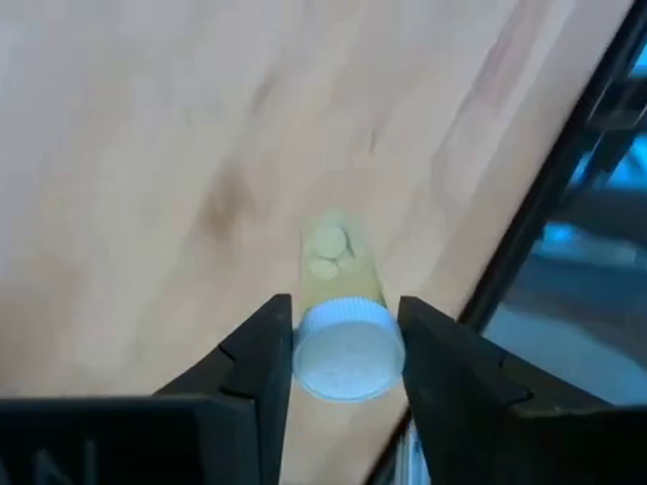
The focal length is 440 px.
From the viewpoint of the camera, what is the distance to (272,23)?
0.967 feet

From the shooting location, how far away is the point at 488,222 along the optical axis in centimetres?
37.8

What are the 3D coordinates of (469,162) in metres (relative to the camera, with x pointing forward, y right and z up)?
(0.360, 0.119, 0.065)

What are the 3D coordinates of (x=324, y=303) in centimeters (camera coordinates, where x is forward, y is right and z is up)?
(10.2, 0.0, -1.4)

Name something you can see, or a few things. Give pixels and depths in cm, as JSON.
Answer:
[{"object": "small medicine bottle", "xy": [341, 270], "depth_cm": 12.5}]

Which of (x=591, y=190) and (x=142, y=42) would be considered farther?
(x=591, y=190)

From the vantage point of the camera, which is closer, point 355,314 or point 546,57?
point 355,314

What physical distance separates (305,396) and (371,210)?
16.1cm

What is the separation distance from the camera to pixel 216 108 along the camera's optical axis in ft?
0.966

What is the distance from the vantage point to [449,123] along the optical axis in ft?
1.140

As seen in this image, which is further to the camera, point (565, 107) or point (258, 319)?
point (565, 107)

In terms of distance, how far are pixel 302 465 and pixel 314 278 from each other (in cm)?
30.4

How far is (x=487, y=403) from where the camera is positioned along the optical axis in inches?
2.56

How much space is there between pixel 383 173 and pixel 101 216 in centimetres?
20.5

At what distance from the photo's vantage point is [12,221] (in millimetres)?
270

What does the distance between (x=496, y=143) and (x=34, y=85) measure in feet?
1.105

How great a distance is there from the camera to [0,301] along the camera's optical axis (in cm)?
27.6

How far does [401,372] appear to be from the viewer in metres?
0.101
